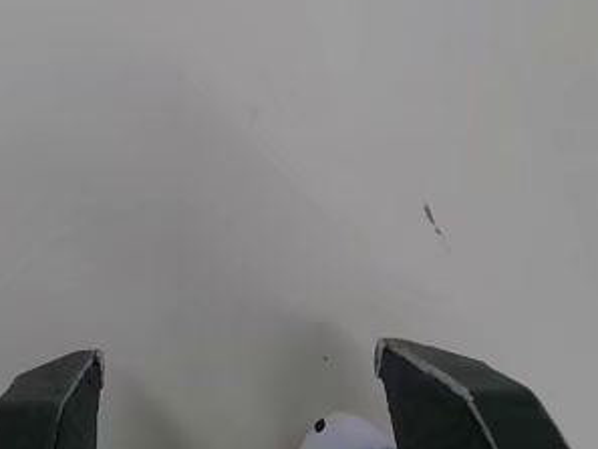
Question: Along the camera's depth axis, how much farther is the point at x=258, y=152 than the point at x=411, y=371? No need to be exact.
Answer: 3 centimeters

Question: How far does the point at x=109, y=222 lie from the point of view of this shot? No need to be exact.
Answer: 12 centimeters

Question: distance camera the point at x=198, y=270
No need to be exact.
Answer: 12 centimeters

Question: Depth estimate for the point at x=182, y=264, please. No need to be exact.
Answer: 12 centimeters

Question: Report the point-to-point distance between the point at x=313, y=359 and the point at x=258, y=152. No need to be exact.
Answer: 3 centimeters

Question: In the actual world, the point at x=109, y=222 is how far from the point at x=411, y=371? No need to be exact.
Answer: 5 centimeters

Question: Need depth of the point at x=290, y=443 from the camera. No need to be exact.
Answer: 12 centimeters

